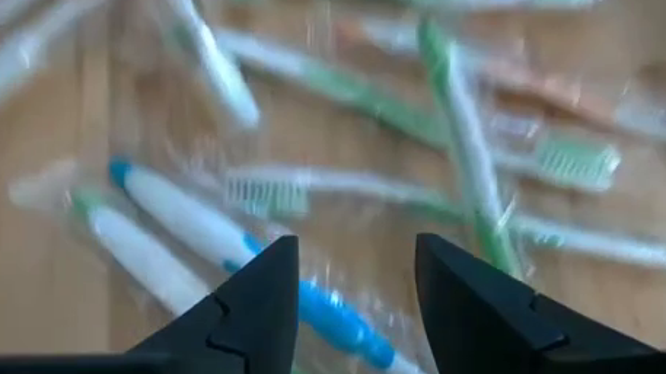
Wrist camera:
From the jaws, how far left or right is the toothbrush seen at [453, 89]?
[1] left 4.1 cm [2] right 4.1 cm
2
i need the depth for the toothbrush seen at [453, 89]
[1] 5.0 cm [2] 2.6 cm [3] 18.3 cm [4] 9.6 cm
3
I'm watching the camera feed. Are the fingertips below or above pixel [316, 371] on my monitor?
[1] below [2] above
2
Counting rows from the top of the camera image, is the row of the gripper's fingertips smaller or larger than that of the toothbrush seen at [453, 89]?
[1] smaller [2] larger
2
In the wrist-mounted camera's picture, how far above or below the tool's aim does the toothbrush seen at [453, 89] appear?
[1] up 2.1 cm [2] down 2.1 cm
1
